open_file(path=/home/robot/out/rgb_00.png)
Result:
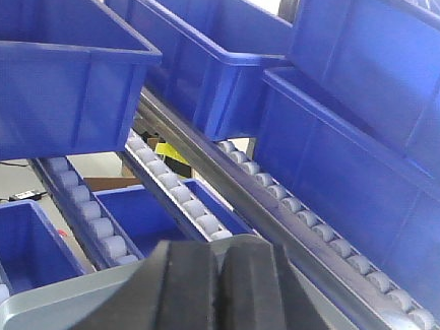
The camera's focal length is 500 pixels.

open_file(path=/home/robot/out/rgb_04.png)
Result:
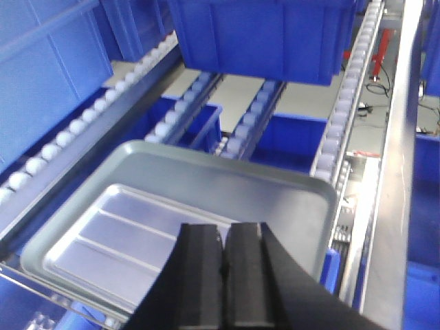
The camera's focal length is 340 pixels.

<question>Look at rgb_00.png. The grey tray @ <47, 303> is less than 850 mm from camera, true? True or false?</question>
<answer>True</answer>
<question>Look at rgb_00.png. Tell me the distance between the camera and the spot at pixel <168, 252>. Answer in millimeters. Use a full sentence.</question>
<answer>Seen from the camera, the spot at pixel <168, 252> lies at a depth of 107 mm.</answer>
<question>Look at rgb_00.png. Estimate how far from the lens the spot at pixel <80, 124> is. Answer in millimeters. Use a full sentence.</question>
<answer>Measured from the camera, the spot at pixel <80, 124> is 710 mm away.</answer>
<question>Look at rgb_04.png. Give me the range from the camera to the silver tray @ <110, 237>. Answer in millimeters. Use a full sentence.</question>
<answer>The image puts the silver tray @ <110, 237> at a depth of 429 mm.</answer>
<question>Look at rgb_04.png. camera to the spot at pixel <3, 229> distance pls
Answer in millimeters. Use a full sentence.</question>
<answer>The estimated depth of the spot at pixel <3, 229> from the camera is 457 mm.</answer>
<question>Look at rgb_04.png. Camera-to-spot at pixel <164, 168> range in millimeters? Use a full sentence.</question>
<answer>The spot at pixel <164, 168> has a depth from the camera of 518 mm.</answer>
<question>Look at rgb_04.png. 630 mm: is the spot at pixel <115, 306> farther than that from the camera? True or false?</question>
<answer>False</answer>
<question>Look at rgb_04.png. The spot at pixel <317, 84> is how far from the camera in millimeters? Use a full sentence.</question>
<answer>From the look of it, the spot at pixel <317, 84> is 628 mm from the camera.</answer>
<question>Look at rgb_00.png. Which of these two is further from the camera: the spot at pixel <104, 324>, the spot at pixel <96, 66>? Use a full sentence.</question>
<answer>Out of the spot at pixel <104, 324> and the spot at pixel <96, 66>, the one further from the camera is the spot at pixel <96, 66>.</answer>
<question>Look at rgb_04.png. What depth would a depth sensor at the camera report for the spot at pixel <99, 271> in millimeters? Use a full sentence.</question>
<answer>The z-distance from the camera to the spot at pixel <99, 271> is 397 mm.</answer>
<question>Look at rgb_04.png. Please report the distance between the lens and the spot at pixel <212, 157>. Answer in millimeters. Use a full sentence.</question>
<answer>The image puts the spot at pixel <212, 157> at a depth of 516 mm.</answer>
